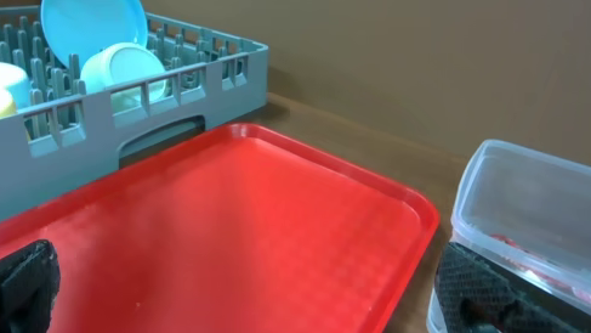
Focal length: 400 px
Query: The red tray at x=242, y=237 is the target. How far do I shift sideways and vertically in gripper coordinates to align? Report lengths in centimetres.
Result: left by 1 centimetre; down by 19 centimetres
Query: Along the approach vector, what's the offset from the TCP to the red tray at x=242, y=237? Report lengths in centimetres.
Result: 22 centimetres
